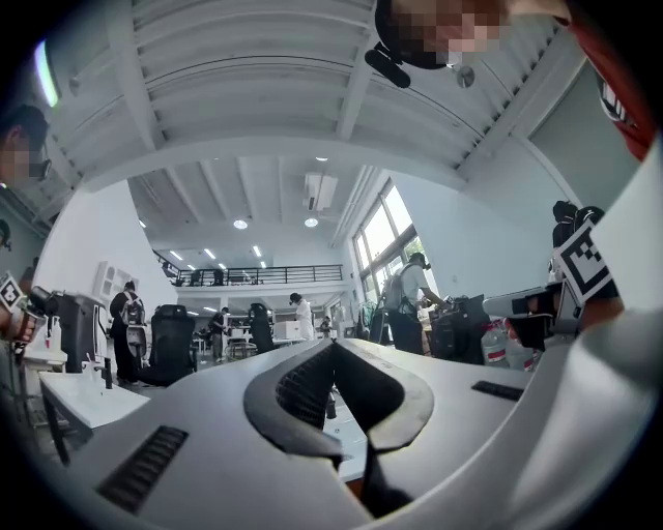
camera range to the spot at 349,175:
17.7 ft.
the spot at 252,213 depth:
22.1 ft.
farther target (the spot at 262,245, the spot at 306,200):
The spot at 262,245.
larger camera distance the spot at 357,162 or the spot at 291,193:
The spot at 291,193.
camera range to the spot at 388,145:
5.0 ft.
